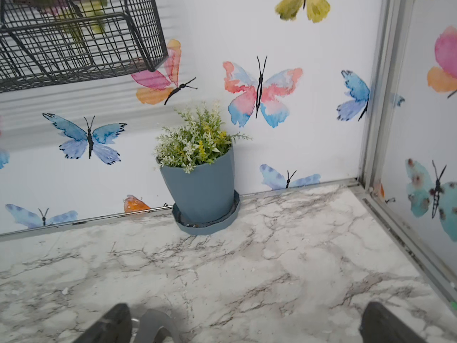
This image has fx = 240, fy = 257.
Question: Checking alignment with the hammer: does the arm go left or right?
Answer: left

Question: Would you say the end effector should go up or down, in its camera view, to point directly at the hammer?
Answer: down

